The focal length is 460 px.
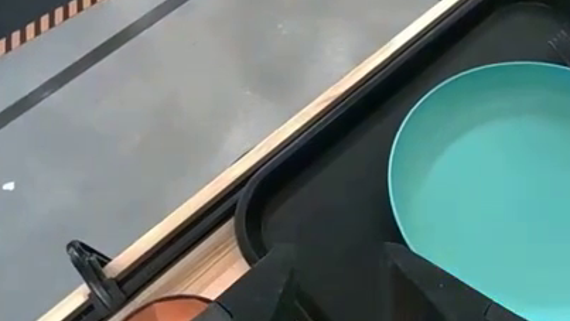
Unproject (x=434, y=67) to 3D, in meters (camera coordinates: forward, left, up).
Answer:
(0.491, -0.161, 0.100)

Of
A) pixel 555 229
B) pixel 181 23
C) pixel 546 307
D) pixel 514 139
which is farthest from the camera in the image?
pixel 181 23

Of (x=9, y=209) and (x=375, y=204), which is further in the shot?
(x=9, y=209)

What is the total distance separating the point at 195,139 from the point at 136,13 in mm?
727

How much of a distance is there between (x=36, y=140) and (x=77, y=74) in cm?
31.1

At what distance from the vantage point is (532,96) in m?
0.439

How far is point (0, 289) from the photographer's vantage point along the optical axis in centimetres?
140.2

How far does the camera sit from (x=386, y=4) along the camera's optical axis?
178.9 cm

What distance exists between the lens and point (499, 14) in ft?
1.686

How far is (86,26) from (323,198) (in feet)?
6.052

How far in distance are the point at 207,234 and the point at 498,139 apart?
29.2 cm

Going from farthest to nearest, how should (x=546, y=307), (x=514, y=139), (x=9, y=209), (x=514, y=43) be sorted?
(x=9, y=209) > (x=514, y=43) > (x=514, y=139) > (x=546, y=307)

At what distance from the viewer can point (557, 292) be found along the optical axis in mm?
356

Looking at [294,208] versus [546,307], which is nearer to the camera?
[546,307]

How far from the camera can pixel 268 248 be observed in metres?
0.421

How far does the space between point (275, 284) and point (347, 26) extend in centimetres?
177.9

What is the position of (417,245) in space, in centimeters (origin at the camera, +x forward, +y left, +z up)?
(37.5, -11.1, -7.1)

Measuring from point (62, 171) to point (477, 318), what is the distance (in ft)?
5.655

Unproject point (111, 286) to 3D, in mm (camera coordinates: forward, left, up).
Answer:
(396, 150, -109)

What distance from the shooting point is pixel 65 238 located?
1459 millimetres

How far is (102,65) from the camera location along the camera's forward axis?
1830mm

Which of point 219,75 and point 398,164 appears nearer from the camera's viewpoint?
point 398,164

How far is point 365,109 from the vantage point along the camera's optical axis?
1.535 ft
